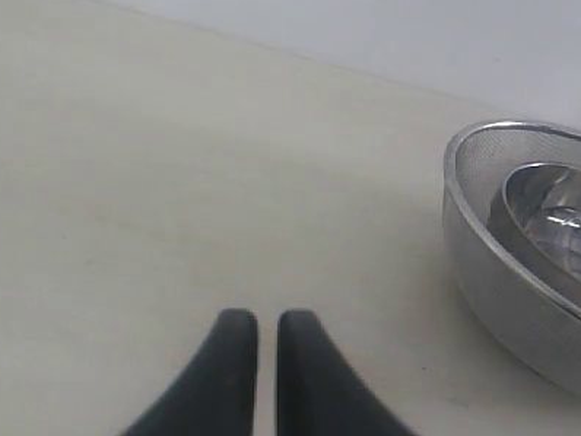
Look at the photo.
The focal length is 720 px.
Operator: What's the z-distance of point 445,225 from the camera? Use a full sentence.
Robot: From the viewpoint of this photo, point 445,225 is 0.404m away.
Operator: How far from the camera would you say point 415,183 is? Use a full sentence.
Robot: The picture puts point 415,183 at a depth of 0.543m.
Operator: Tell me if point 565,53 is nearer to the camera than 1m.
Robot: yes
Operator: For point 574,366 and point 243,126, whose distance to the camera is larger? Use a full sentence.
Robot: Seen from the camera, of point 574,366 and point 243,126 the further one is point 243,126.
